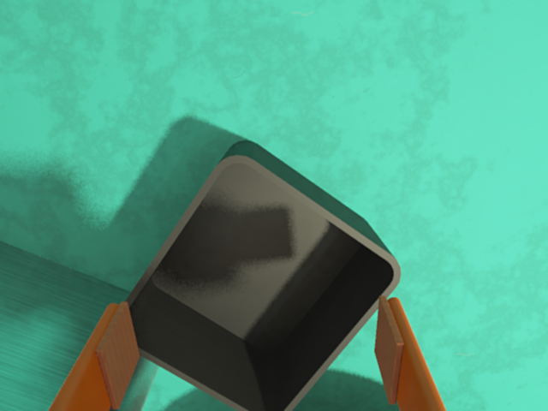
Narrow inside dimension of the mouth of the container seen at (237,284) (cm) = 7
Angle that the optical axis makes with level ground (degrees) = 75
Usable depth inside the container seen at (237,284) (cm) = 4
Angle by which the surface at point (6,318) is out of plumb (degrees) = 0
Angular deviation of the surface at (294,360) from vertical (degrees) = 0
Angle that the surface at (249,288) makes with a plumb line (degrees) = 90
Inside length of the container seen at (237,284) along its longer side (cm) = 8
